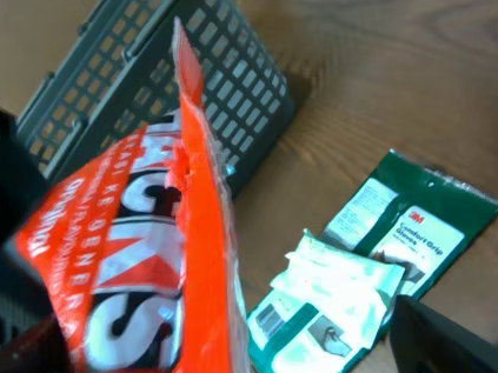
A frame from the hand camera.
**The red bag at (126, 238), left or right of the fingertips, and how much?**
Left by 23 millimeters.

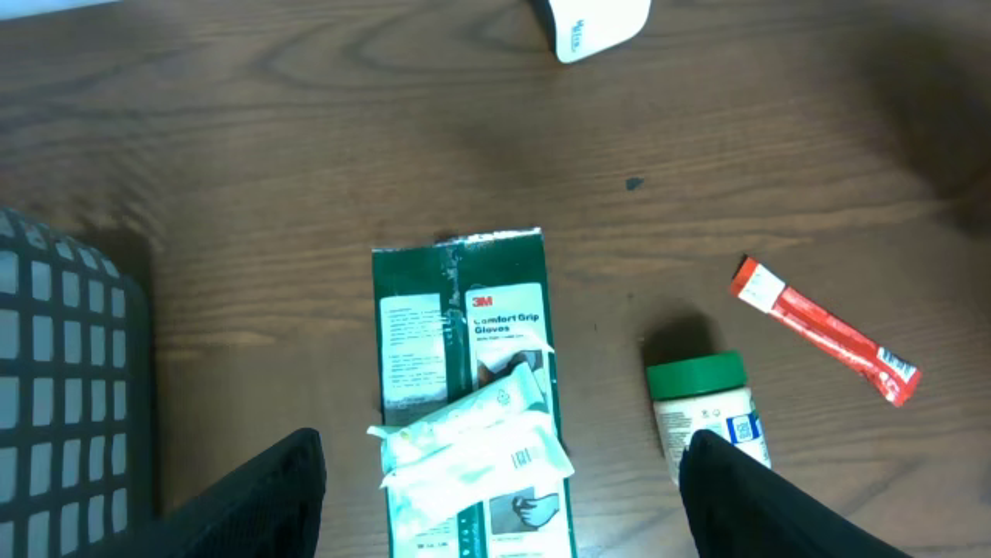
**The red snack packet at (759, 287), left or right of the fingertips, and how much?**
Right by 208 millimeters.

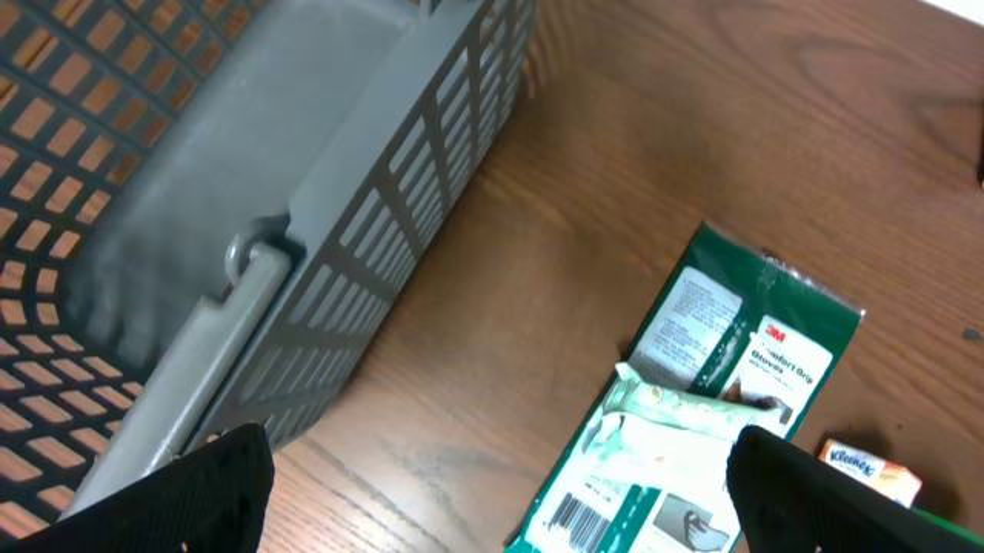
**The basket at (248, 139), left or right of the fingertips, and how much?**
Left by 201 millimeters.

